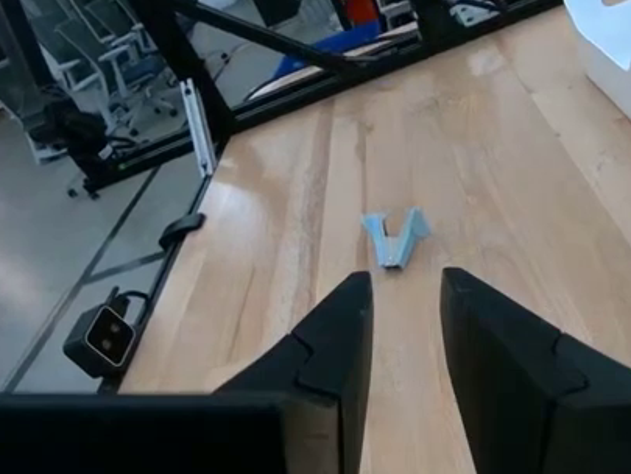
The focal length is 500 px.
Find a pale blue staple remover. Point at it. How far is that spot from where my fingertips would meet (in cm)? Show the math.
Where the fingertips would meet: at (403, 287), depth ≈ 10.9 cm
Pale blue staple remover: at (393, 247), depth ≈ 40.5 cm
Ahead = object depth - fingertip depth = 40.5 - 10.9 = 29.6 cm
Right of the fingertips ≈ 2.0 cm
Down from the fingertips ≈ 1.8 cm
Total distance = √(ahead² + right² + down²) = √(29.6² + 2.0² + 1.8²) = 29.7 cm
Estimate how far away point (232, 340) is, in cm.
41.8
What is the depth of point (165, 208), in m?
2.792
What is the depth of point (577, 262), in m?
0.338
